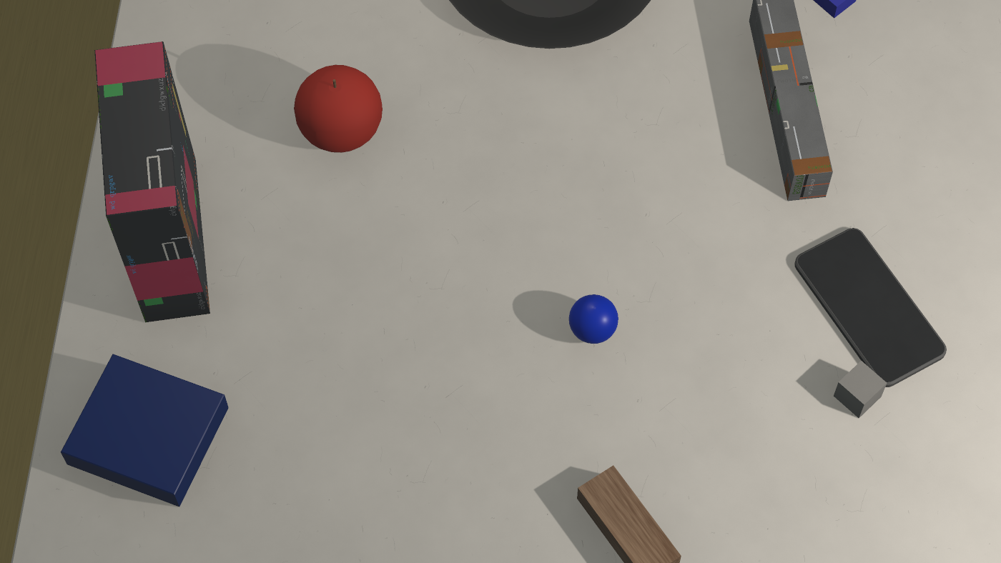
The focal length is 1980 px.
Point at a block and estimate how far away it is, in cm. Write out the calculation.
Position in the image: (859, 389)
Edge pixels: (844, 404), (875, 373)
Size in the image = √((875 − 844)² + (404 − 373)²) = 44 px
True size ≈ 3.7 cm
Depth = focal length × true size ÷ size in the image = 1980 × 3.7 ÷ 44 = 166.5 cm
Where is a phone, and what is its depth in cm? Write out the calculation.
Position in the image: (870, 306)
Edge pixels: (821, 242), (917, 371)
Size in the image = √((917 − 821)² + (371 − 242)²) = 161 px
True size ≈ 14.5 cm
Depth = focal length × true size ÷ size in the image = 1980 × 14.5 ÷ 161 = 178.3 cm
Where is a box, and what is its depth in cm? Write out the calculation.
Position in the image: (145, 429)
Edge pixels: (84, 406), (206, 452)
Size in the image = √((206 − 84)² + (452 − 406)²) = 130 px
True size ≈ 11.0 cm
Depth = focal length × true size ÷ size in the image = 1980 × 11.0 ÷ 130 = 167.5 cm
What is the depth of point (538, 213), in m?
1.786
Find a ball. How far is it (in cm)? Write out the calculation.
Position in the image: (593, 319)
Edge pixels: (569, 319), (618, 319)
Size in the image = 618 − 569 = 49 px
True size ≈ 4.2 cm
Depth = focal length × true size ÷ size in the image = 1980 × 4.2 ÷ 49 = 169.7 cm
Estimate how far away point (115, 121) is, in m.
1.606
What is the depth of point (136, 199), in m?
1.573
